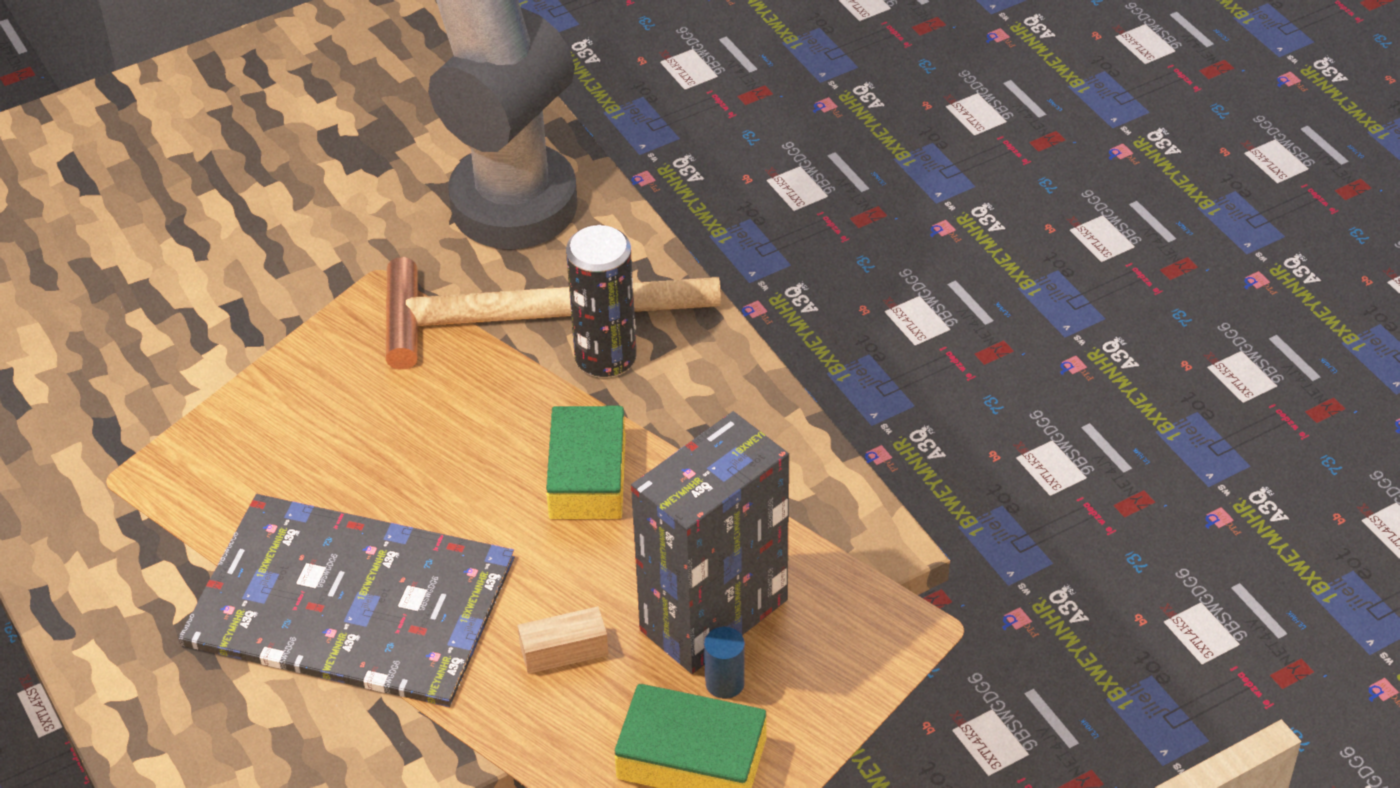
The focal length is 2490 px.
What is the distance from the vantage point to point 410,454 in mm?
2049

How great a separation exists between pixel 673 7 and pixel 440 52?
103.8cm

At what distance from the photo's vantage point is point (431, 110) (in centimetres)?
234.4

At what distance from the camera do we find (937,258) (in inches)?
120.30

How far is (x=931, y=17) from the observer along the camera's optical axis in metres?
3.373

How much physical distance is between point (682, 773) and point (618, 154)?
59.70 inches

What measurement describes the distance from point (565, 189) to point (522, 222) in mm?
54

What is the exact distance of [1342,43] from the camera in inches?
130.73

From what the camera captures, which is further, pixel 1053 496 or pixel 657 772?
pixel 1053 496

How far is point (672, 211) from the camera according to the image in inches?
122.89

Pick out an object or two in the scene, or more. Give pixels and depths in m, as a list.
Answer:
- sponge (689, 741): 1.807 m
- book (349, 599): 1.935 m

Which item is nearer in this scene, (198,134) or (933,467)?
(198,134)

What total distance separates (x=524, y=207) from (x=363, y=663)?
1.612ft

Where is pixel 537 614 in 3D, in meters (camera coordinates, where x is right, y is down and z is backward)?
(-0.126, 0.171, -1.934)

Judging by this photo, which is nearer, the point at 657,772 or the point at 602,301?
the point at 657,772

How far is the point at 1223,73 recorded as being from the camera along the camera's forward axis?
10.771 feet

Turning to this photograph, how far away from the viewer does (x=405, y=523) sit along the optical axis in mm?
1999

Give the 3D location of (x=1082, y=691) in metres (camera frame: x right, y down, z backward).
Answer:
(0.401, 0.312, -2.611)
